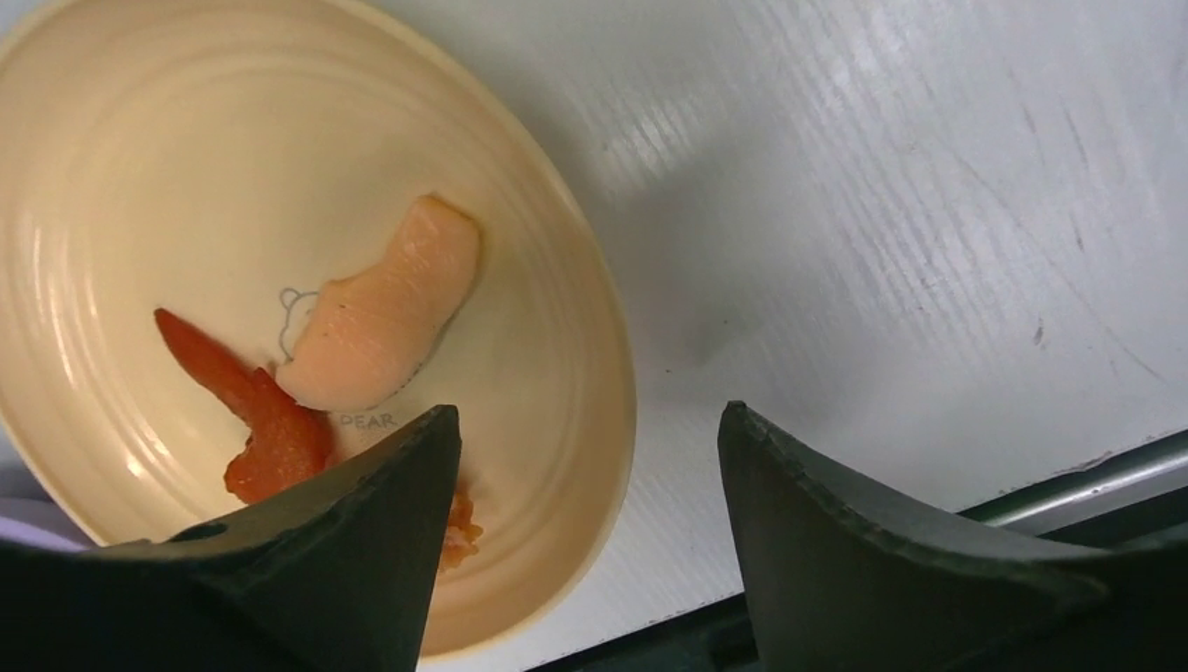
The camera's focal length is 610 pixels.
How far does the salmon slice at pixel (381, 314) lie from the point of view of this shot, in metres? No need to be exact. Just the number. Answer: 0.16
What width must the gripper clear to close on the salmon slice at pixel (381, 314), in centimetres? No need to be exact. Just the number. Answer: 3
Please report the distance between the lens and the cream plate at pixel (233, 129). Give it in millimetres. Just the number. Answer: 165
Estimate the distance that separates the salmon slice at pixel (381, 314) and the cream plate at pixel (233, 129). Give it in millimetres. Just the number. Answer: 67
